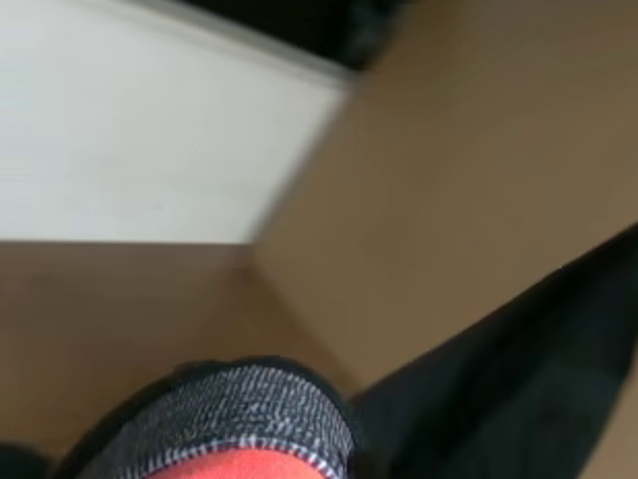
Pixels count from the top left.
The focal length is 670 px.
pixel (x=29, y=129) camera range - 816 millimeters
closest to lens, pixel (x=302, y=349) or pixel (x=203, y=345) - Pixel (x=203, y=345)
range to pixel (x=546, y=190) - 972 millimeters
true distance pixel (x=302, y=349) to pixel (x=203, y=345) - 209 millimeters
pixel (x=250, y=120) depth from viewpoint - 1086 millimeters
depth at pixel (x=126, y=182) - 989 millimeters
